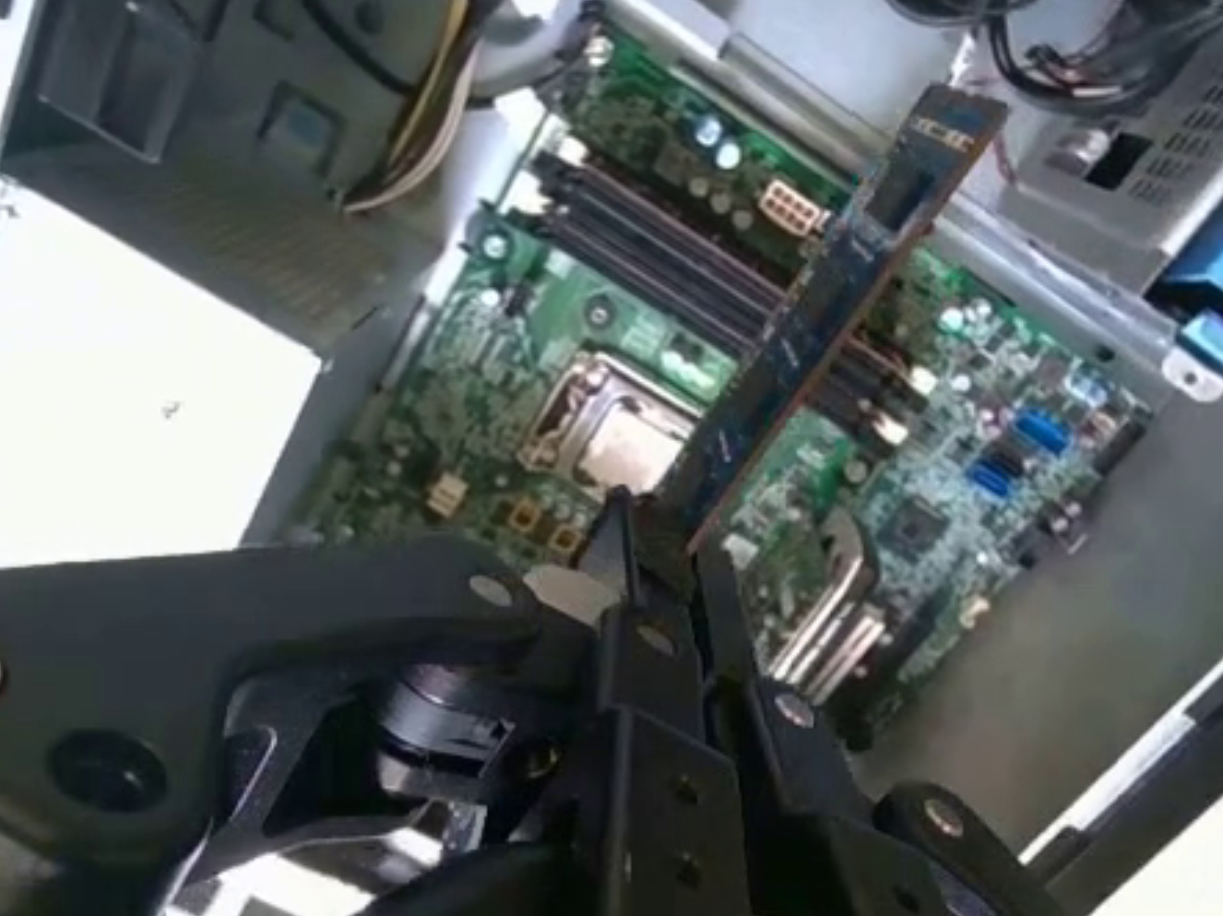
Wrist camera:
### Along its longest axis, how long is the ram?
about 7.1 cm

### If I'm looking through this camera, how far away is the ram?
about 15.5 cm

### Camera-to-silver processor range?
about 41.2 cm

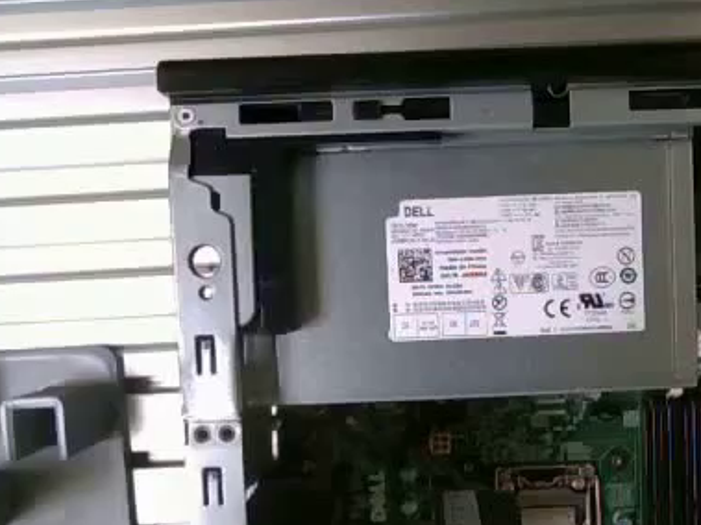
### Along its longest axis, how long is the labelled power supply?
about 12.2 cm

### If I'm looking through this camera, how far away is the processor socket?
about 36.8 cm

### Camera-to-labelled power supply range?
about 22.3 cm

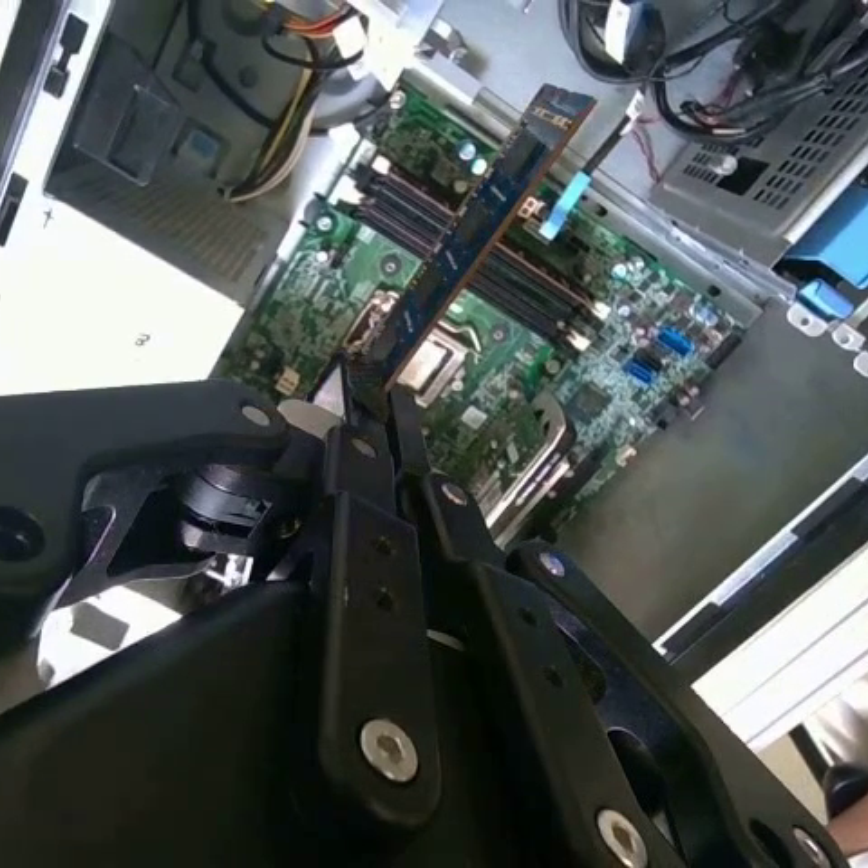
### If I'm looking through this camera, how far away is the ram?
about 15.5 cm

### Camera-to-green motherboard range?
about 42.2 cm

